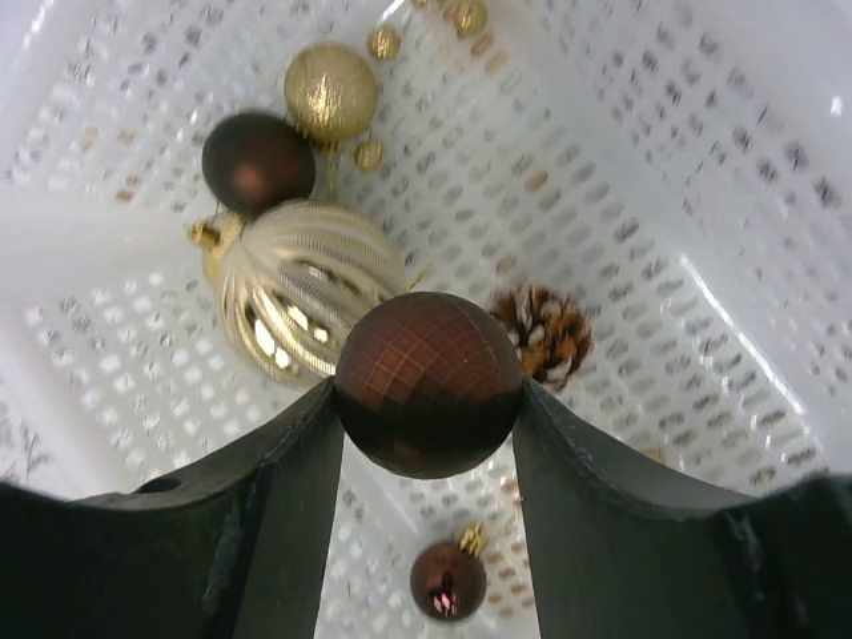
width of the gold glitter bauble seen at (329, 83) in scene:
36 millimeters
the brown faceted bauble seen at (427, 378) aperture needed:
45 millimeters
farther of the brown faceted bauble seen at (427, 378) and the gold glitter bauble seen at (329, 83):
the gold glitter bauble
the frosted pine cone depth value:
193 millimeters
